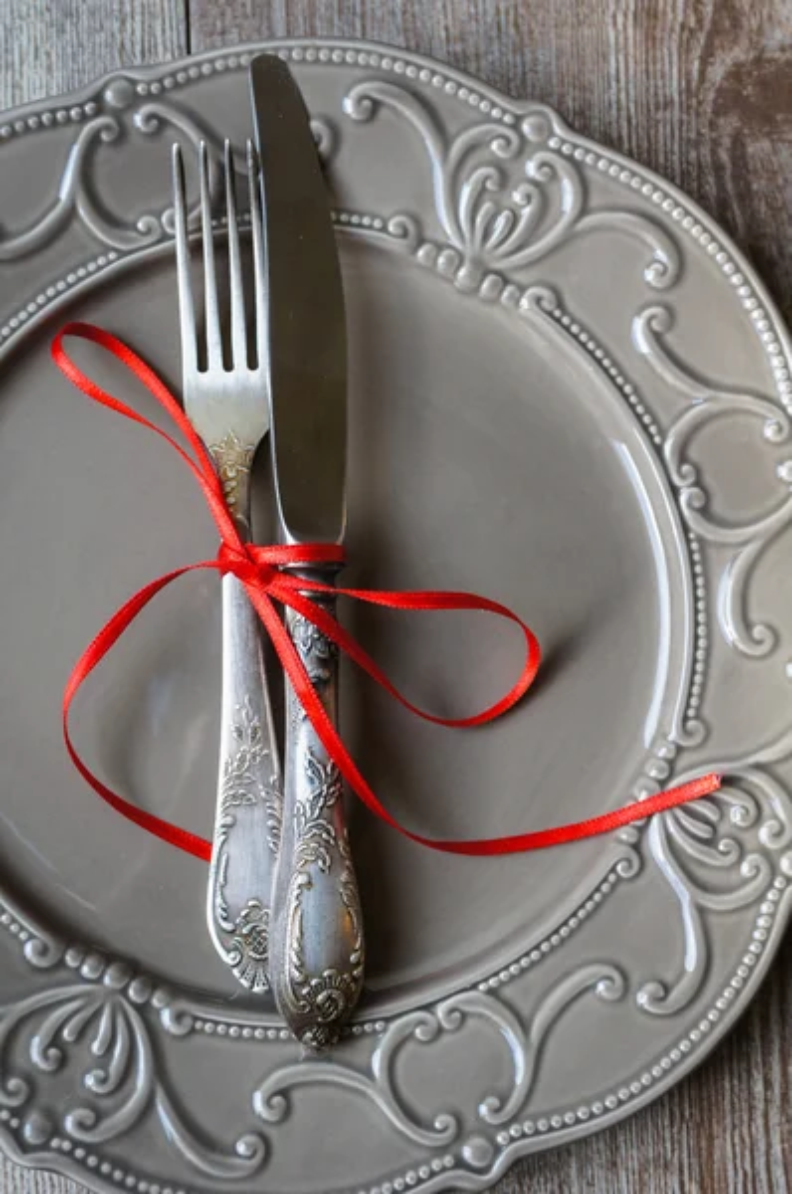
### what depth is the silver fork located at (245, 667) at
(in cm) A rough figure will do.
I'd say 43 cm.

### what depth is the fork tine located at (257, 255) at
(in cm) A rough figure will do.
I'd say 45 cm.

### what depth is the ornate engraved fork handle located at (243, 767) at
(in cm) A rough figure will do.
I'd say 43 cm.

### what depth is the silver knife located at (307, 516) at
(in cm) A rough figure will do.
I'd say 43 cm.

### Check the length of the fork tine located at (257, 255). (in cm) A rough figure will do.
It's 6 cm long.

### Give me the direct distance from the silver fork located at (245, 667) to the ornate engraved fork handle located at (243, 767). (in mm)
Roughly 24 mm.

